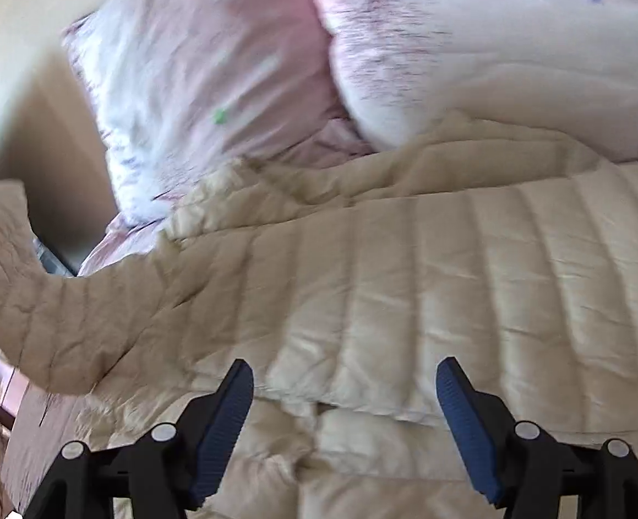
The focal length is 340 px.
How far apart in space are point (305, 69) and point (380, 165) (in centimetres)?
15.2

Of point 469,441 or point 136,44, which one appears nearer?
point 469,441

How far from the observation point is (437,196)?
26.1 cm

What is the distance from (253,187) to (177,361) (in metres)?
0.189

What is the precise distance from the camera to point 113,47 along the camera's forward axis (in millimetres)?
343

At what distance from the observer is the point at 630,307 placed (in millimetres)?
140

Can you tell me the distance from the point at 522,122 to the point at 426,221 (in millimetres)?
148

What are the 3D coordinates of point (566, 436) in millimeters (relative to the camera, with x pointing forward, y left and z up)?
(116, -121, -86)

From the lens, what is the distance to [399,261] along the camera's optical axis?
0.235m

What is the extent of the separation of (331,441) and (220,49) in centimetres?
39.7

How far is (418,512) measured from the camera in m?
0.117

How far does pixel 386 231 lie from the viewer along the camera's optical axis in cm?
25.9

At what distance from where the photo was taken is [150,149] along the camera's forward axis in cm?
42.3

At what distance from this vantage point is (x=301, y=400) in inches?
7.39

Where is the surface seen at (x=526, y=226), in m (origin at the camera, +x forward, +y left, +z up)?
(0.216, -0.153, 0.027)

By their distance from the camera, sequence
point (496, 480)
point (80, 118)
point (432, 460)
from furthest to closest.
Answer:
point (80, 118), point (432, 460), point (496, 480)

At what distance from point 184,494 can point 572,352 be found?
19.4 cm

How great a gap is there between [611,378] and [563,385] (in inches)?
1.23

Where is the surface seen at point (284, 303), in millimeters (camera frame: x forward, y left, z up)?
(254, 26, -33)

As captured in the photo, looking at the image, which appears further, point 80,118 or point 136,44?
point 80,118

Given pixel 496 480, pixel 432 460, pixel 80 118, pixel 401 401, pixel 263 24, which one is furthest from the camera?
pixel 80 118

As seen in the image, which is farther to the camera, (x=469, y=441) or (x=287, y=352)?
(x=287, y=352)

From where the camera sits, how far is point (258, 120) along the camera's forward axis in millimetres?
366
